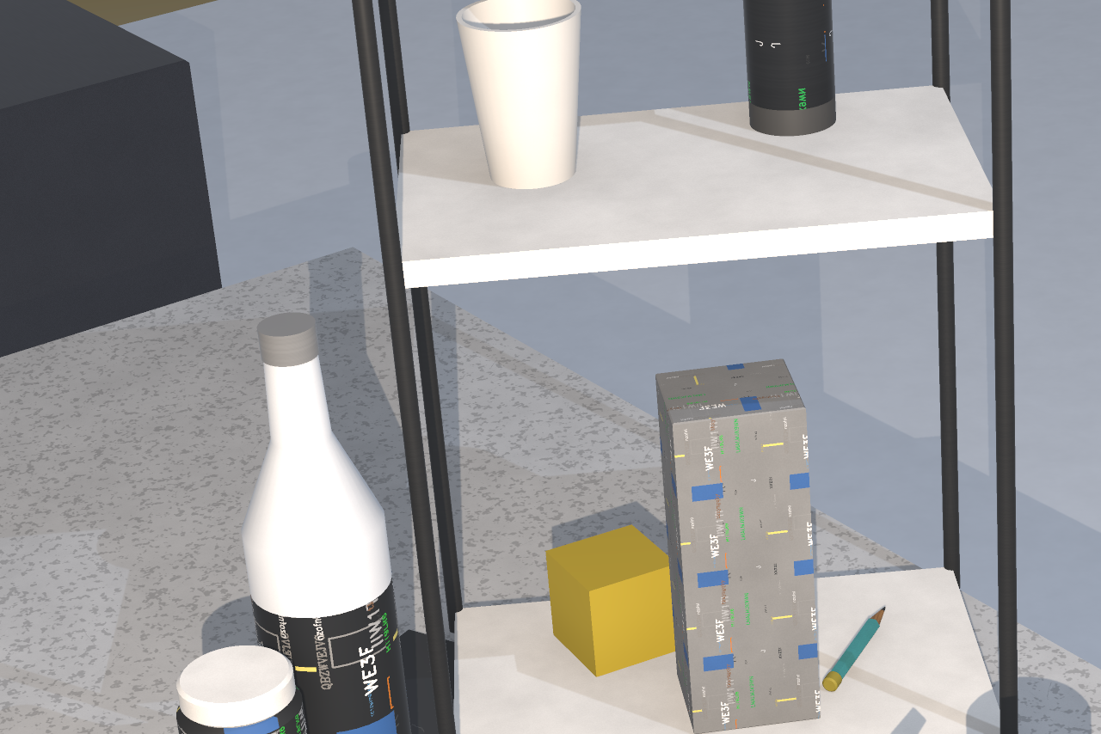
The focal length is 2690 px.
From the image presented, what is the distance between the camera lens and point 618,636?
157.7 cm

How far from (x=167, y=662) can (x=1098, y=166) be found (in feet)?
11.007

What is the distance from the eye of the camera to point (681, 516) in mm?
1457

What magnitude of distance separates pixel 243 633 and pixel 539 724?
0.245 metres

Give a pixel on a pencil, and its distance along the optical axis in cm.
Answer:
(852,652), 156.6 cm

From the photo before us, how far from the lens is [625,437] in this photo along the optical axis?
190.0 cm

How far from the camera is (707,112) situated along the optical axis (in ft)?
4.995

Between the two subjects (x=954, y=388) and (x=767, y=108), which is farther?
(x=954, y=388)

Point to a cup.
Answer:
(525, 87)

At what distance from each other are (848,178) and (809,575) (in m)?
0.225

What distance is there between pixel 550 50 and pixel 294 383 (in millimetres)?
219

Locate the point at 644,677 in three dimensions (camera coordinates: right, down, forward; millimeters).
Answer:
(55, 182, 1576)

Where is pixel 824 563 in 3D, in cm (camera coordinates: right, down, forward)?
(17.5, 12.5, 171.4)

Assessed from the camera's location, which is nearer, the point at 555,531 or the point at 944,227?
the point at 944,227

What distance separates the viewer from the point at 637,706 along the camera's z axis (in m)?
1.548

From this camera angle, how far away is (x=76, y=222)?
349.6 centimetres

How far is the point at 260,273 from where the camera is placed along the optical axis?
4.620 m

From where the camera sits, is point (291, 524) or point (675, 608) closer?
point (291, 524)

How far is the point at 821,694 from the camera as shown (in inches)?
60.78
